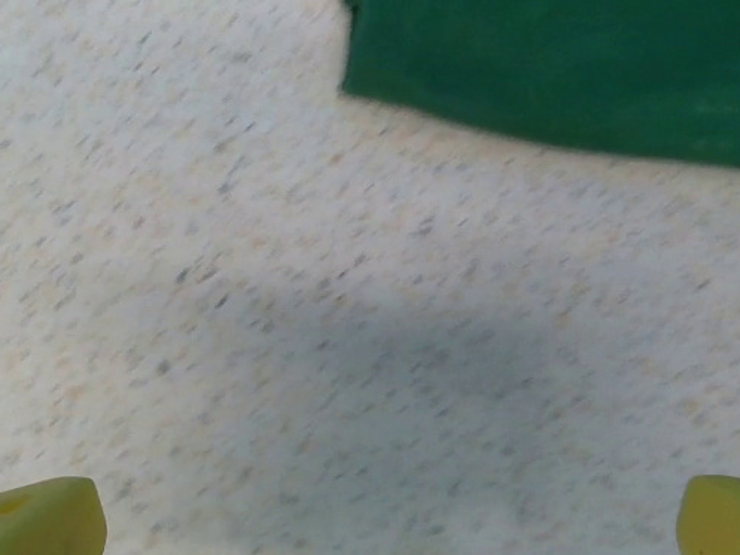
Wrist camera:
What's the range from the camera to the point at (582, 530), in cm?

Roughly 18.2 cm.

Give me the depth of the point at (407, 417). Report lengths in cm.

Roughly 18.8 cm.

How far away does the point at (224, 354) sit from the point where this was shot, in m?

Roughly 0.188 m.

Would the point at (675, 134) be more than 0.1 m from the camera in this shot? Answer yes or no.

Yes.

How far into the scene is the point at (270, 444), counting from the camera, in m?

Roughly 0.179 m.

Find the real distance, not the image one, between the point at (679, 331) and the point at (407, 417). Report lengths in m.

Roughly 0.110 m.

